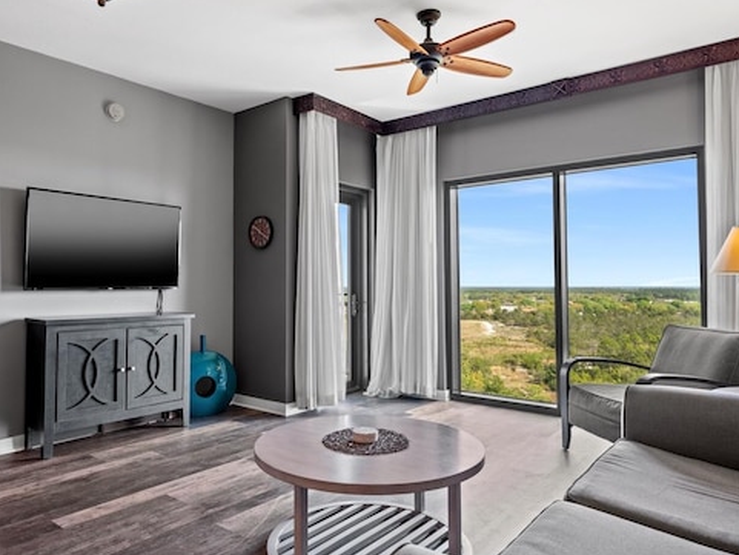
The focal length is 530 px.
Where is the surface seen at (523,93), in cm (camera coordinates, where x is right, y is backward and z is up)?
(126, -462, 153)

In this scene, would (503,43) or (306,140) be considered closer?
(503,43)

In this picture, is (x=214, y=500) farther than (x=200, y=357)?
No

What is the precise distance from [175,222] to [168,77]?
1106 mm

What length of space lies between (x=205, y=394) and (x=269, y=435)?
227 cm

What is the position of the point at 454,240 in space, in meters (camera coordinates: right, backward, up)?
(0.80, -5.24, 0.35)

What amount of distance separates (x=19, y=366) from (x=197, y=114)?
8.24ft

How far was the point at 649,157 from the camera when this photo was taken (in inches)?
168

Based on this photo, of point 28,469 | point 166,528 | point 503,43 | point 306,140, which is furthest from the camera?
point 306,140

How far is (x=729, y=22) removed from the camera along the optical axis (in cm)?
354

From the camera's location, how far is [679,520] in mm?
1499

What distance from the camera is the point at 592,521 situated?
145cm

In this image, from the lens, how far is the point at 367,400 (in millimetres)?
5113

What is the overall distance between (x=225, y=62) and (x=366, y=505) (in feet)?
10.2

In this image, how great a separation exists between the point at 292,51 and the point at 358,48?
46 centimetres

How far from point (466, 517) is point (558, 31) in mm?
2977

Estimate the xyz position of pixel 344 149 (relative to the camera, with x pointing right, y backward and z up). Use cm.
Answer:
(-25, -519, 122)

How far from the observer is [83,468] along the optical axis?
2.99 meters

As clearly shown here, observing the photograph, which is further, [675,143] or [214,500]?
[675,143]

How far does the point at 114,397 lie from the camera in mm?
3491

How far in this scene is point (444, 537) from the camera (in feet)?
7.32

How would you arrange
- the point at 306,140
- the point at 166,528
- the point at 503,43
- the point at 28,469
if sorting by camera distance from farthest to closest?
the point at 306,140 > the point at 503,43 > the point at 28,469 > the point at 166,528

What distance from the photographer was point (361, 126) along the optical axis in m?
5.23
